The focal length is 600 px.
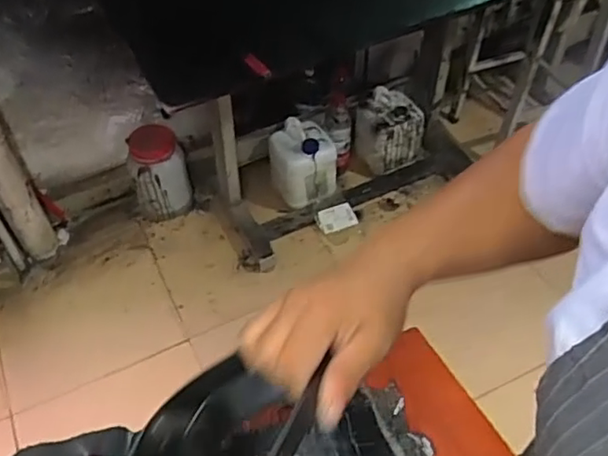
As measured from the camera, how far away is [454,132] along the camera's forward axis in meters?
2.15

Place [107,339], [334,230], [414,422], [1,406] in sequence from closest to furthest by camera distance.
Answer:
1. [414,422]
2. [1,406]
3. [107,339]
4. [334,230]

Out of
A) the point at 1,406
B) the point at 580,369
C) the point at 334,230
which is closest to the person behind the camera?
the point at 580,369

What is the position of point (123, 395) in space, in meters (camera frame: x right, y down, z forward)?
(-0.496, 0.461, 1.630)

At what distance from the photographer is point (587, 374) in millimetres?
291

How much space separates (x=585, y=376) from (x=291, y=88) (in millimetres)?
1738

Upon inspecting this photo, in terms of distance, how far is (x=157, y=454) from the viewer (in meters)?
0.40

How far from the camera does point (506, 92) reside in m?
2.08

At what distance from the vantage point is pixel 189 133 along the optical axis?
1.93m

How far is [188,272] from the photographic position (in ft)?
5.99

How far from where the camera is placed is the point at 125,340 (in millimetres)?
1659

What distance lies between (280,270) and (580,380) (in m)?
1.54

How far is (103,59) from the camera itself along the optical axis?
1582 mm

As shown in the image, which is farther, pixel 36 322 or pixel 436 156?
pixel 436 156

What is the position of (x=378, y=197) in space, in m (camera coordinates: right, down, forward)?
(0.241, -0.098, 1.975)

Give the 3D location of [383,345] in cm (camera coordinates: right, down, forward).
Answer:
(5.1, 7.5, 39.1)

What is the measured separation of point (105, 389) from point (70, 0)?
1026 mm

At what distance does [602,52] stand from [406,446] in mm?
1845

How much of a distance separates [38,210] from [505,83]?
1.56 meters

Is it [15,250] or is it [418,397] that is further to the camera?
[15,250]

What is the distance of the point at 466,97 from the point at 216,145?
0.87m

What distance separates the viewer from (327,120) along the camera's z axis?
6.341ft

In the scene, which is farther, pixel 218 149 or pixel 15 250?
pixel 218 149
